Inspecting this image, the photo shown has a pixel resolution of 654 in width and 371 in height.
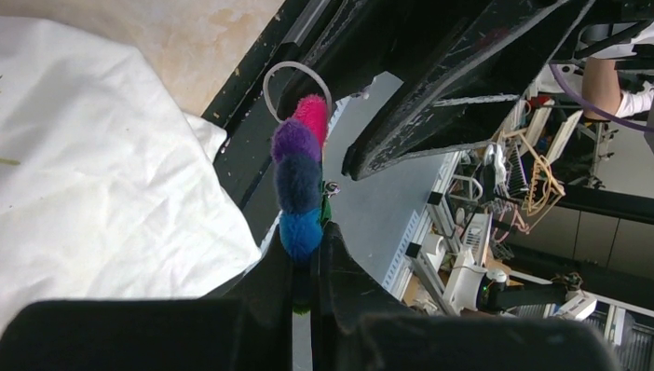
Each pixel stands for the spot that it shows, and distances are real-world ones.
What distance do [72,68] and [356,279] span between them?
24.5 centimetres

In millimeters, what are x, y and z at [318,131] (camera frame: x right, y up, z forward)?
(-3, 17, 131)

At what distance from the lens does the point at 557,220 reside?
403.3 cm

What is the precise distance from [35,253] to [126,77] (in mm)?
132

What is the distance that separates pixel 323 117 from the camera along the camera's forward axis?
0.136 m

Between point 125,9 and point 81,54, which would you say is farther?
point 125,9

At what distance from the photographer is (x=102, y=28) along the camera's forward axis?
279 mm

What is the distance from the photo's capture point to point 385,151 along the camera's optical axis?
0.138 metres

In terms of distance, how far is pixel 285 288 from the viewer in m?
0.091

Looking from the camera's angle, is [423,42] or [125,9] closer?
[423,42]

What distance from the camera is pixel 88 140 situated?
261mm

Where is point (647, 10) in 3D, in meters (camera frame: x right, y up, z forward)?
(0.148, 0.081, 0.189)

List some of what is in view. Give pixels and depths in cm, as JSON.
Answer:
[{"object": "cloth", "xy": [49, 161], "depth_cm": 24.5}]

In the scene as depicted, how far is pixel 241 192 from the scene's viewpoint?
16.53 inches

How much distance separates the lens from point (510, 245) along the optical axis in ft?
13.824

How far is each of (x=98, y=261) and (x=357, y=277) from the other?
10.68 inches

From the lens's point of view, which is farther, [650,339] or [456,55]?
[650,339]

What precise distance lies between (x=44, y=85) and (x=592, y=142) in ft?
15.281
